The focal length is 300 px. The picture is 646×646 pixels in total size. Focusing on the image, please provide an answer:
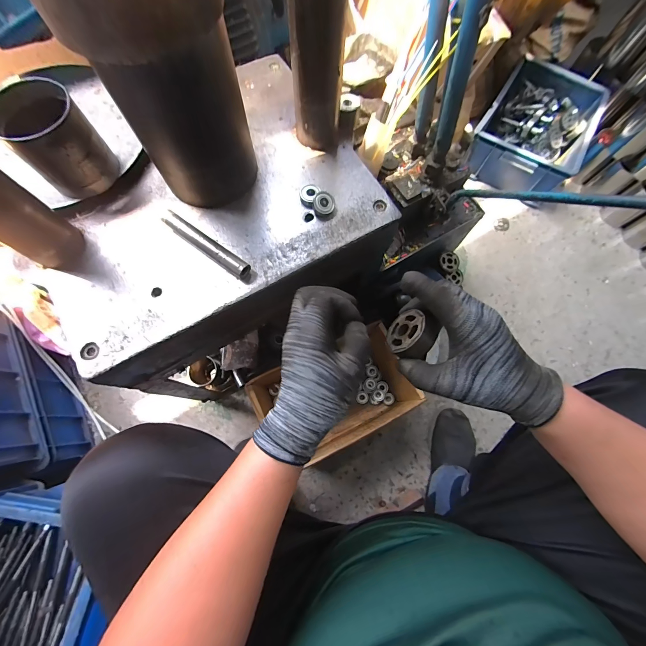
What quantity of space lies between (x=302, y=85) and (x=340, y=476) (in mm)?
752

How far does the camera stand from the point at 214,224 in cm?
40.7

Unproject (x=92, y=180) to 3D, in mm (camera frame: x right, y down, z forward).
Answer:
(-290, -180, 376)

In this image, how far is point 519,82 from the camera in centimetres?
93.2

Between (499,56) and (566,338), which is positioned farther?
(499,56)

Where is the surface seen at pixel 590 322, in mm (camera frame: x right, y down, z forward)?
(754, -1, 843)

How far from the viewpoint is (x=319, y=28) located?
0.322 m

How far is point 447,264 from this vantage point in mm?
700

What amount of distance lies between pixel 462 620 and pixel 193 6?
51.7 cm

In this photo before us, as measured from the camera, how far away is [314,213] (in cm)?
42.2

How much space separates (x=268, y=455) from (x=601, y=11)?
1.531m

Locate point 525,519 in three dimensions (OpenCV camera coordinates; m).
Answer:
(0.239, 0.232, 0.353)

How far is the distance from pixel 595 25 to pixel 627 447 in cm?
130.6

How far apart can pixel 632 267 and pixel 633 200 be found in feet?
2.837

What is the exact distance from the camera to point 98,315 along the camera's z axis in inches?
14.40

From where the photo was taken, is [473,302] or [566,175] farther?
[566,175]

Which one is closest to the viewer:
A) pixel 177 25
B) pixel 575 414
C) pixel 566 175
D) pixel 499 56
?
pixel 177 25

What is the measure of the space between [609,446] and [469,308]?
16.4 cm

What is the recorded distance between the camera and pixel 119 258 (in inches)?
15.44

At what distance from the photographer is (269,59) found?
0.501 meters

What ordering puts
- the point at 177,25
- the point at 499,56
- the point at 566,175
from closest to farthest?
the point at 177,25, the point at 566,175, the point at 499,56

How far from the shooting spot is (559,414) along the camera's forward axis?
0.268 metres

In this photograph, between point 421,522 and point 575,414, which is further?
point 421,522
